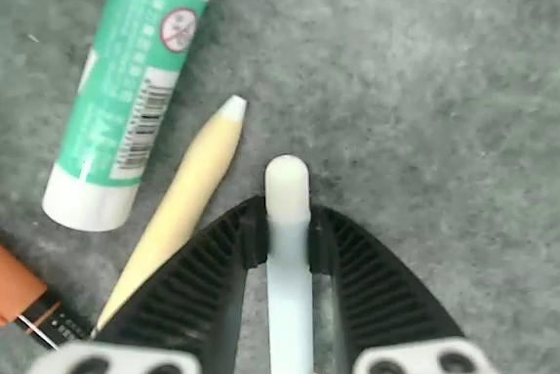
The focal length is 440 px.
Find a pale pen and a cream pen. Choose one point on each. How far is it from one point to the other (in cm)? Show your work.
Pale pen: pixel (288, 192), depth ≈ 10.8 cm
Cream pen: pixel (186, 203), depth ≈ 10.8 cm
Offset across the image ≈ 2.5 cm
Depth offset = 10.8 - 10.8 = 0.0 cm
Total distance = √(offset across the image² + depth offset²) = √(2.5² + 0.0²) = 2.5 cm
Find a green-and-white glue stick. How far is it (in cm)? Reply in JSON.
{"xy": [147, 75], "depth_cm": 9.5}
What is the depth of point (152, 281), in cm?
9.2
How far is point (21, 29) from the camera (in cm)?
10.8
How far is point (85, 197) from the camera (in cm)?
10.0
